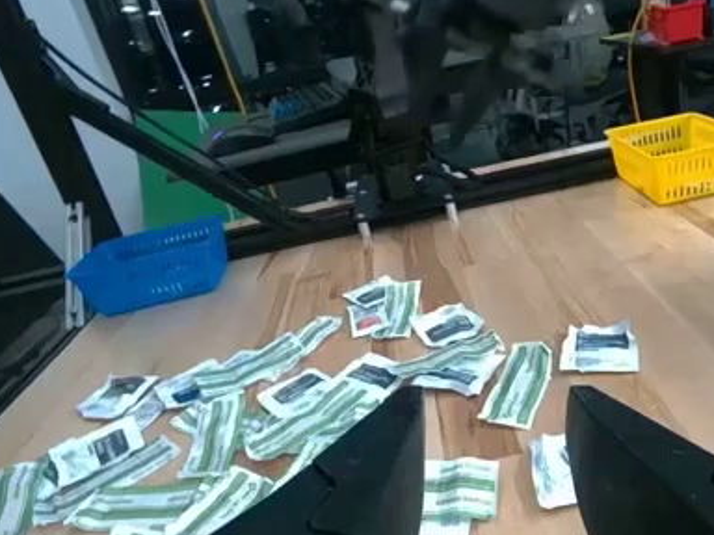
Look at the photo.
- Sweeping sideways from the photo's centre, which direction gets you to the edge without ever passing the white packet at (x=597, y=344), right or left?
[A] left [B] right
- [A]
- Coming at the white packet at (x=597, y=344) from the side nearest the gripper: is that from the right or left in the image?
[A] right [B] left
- [B]
